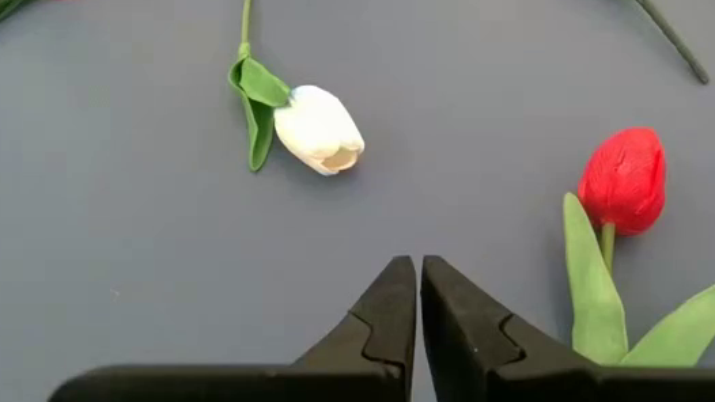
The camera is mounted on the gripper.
Looking down the gripper's axis, how far ahead of the tips is the single red tulip located at (623, 179)?
Answer:
64 mm.
Does the hand's line of travel pass the single red tulip located at (623, 179) at a distance of 40 mm or less? Answer yes or no.
Answer:
No.
